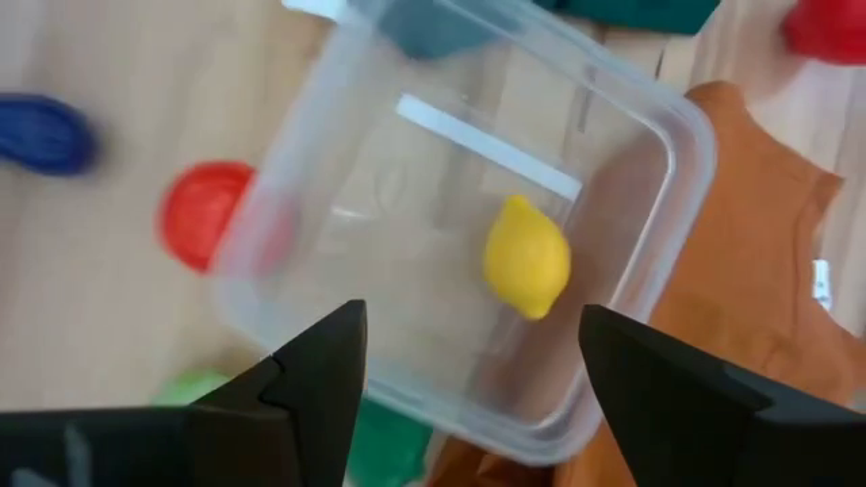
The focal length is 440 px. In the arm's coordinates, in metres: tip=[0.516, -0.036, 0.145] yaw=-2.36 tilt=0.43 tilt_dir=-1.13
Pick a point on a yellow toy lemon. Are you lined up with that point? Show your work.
Yellow toy lemon: pixel (527, 254)
Spot straight below the gripper: (412, 293)
Gap right in the picture ≈ 0.053 m
Gap up in the picture ≈ 0.021 m
Picture right, in the arm's axes = (cos(yaw), sin(yaw)) = (cos(-2.36), sin(-2.36)) = (-0.710, -0.704)
Picture up, in the arm's axes = (-sin(yaw), cos(yaw)) = (0.704, -0.710)
Move = gap right · picture right + gap up · picture up = 0.053 · (-0.710, -0.704) + 0.021 · (0.704, -0.710) = (-0.023, -0.052) m
Target = tip + move = (0.516, -0.036) + (-0.023, -0.052) = (0.493, -0.088) m
Distance to move = √((-0.023)² + (-0.052)²) = 0.057 m
Lined up (within 0.02 m)? 0.057 ≥ 0.02, so no
